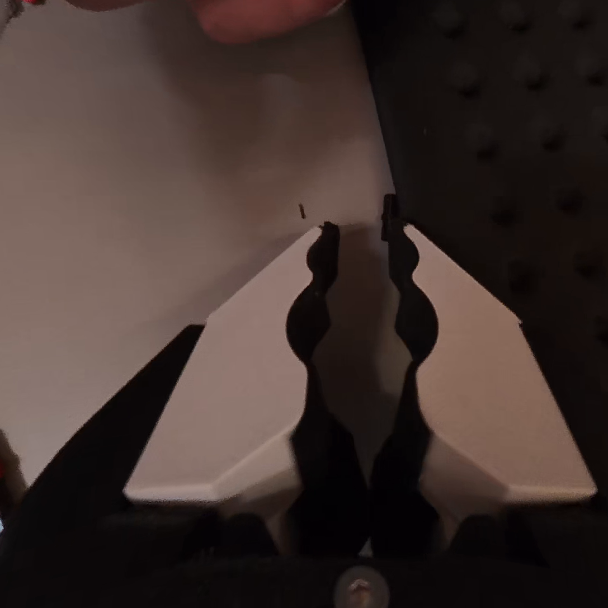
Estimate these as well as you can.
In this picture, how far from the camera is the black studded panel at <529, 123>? 13.6 cm
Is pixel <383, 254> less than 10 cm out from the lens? no
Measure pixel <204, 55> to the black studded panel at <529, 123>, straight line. 11.5 cm
